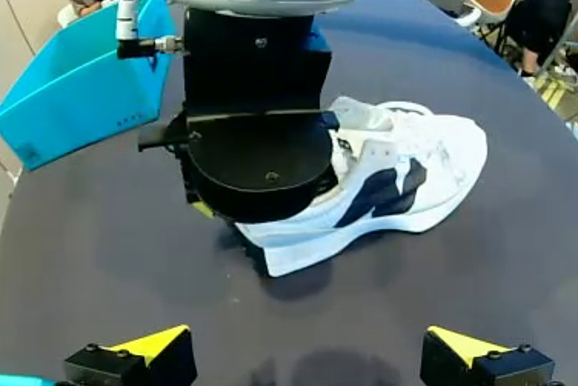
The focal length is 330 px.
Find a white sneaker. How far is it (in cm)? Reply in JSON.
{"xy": [408, 162], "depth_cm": 27.1}
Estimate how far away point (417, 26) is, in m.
0.588
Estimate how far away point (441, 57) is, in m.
0.513
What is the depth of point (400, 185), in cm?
27.4
